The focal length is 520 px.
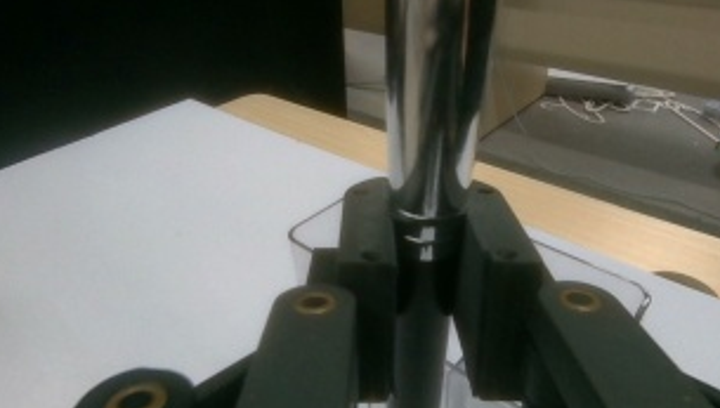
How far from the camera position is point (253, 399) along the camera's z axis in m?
0.053

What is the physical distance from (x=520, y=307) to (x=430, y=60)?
0.124 ft

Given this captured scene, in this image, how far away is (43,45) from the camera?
74.8 cm

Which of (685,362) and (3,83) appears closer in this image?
(685,362)

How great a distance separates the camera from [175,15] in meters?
0.927

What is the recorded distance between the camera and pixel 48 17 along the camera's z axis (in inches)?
29.28

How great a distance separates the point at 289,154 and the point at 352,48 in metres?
2.186

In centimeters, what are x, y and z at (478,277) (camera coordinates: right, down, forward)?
(1.8, 1.1, 7.7)

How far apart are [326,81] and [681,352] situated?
1.178 m

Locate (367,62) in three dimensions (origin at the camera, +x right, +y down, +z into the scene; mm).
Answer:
(35, -678, 2433)

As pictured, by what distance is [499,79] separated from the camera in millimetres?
1682

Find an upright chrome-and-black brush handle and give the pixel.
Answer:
(430, 104)

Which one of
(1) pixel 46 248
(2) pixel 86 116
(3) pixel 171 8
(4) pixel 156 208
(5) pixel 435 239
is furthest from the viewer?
(3) pixel 171 8

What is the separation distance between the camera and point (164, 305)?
1.069 ft

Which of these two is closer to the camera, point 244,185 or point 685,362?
point 685,362

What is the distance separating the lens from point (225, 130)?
53.2cm

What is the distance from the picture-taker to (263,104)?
2.060 feet

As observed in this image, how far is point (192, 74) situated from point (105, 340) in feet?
2.581
